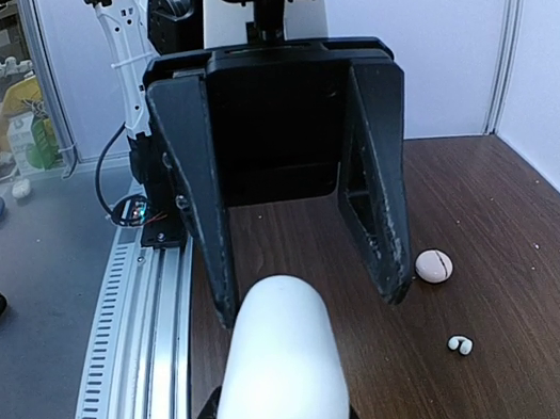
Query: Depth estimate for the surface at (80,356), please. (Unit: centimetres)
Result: 36.2cm
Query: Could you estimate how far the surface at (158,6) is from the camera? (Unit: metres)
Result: 0.224m
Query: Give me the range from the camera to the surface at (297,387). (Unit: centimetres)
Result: 6.7cm
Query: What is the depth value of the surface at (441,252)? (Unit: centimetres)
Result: 45.7cm
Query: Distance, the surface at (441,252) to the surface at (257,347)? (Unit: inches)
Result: 17.3in
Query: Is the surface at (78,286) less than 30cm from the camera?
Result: No
